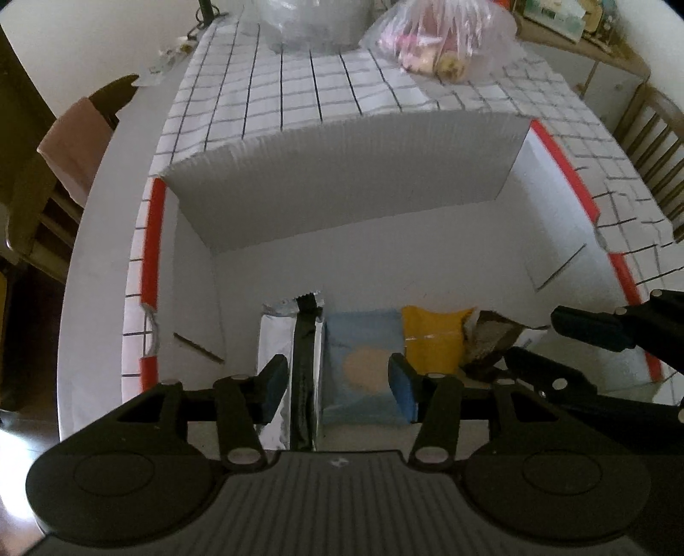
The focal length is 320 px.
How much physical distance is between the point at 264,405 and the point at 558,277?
0.747 ft

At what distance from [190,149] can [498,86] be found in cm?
43.7

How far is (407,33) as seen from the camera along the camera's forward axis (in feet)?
1.087

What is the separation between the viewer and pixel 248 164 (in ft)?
0.631

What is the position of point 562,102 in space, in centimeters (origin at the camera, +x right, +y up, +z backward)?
(36.2, 29.6, -35.9)

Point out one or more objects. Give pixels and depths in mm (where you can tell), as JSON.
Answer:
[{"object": "dark brown packet", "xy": [492, 342]}, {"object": "light blue biscuit packet", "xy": [364, 364], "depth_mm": 219}, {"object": "white cardboard box", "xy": [351, 171], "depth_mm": 219}, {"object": "pink cloth", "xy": [73, 141]}, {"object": "yellow packet", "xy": [432, 342], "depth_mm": 212}]

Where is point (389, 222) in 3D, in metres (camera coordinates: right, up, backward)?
(0.044, 0.055, -0.274)

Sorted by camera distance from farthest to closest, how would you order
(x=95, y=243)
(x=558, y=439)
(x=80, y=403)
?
(x=95, y=243) → (x=80, y=403) → (x=558, y=439)

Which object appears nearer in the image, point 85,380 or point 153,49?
point 85,380

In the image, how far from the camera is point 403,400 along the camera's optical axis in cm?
11.3

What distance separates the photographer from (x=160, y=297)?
0.154 metres

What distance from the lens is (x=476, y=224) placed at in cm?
27.0

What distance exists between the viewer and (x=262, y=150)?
7.34 inches

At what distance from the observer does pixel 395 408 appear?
0.201 metres

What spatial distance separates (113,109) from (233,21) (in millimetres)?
306

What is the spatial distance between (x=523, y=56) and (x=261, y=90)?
381mm

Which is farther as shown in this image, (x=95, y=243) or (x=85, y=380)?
(x=95, y=243)

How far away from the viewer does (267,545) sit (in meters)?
0.037
